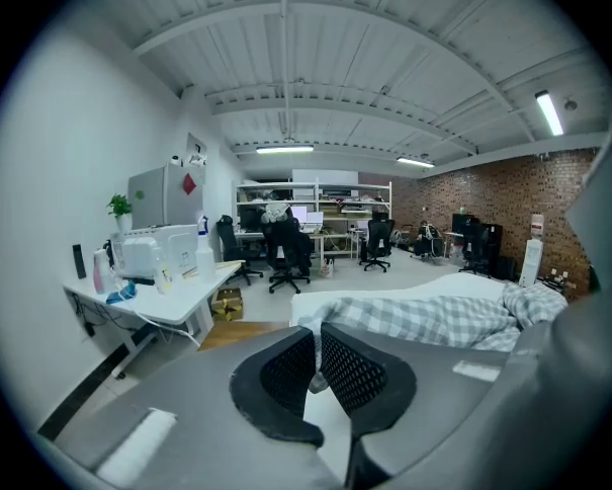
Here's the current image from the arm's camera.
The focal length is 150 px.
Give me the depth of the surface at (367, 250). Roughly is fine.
About 271 cm.
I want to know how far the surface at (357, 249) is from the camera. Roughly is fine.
324 cm from the camera.
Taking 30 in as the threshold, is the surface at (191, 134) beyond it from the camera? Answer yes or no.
yes
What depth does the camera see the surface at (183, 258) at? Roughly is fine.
The depth is 65 cm.
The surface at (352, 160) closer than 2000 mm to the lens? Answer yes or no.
no
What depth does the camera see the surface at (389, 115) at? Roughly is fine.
About 182 cm from the camera.
